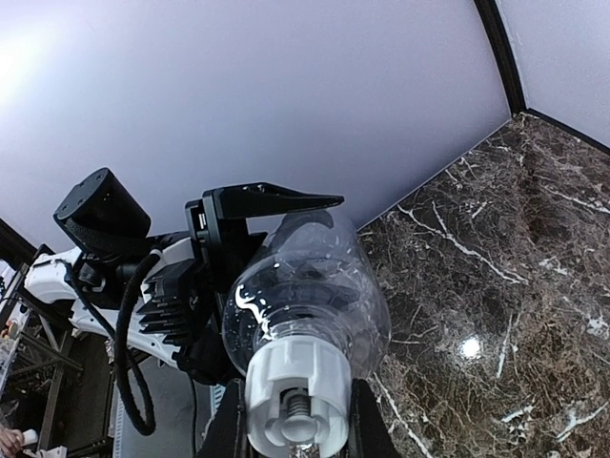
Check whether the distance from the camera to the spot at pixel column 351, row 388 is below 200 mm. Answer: Yes.
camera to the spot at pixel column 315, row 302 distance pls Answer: Around 121 mm.
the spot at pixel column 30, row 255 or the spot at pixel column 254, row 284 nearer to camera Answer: The spot at pixel column 254, row 284.
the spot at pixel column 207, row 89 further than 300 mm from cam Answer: Yes.
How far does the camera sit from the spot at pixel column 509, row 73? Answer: Around 514 mm.
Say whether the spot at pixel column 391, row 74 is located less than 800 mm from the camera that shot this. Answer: Yes.
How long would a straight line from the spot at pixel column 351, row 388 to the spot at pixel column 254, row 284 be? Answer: Around 62 mm.
